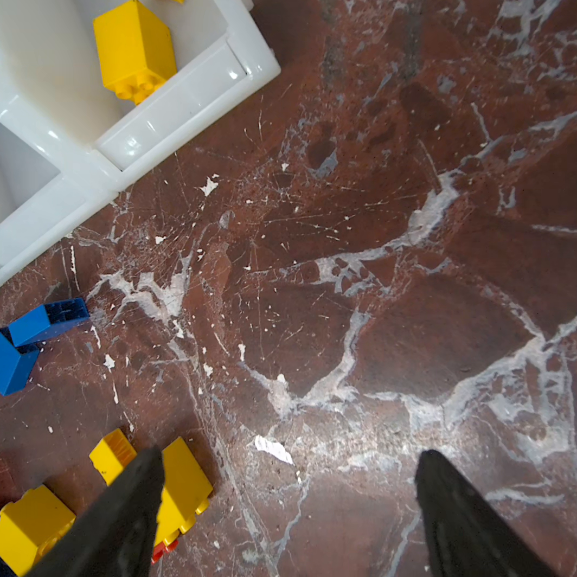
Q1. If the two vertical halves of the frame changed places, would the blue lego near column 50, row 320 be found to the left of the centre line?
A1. no

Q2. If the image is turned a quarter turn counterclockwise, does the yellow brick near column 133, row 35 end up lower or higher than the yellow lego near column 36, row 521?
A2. higher

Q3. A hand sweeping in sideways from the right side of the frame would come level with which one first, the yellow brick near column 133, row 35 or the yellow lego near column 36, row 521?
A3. the yellow brick

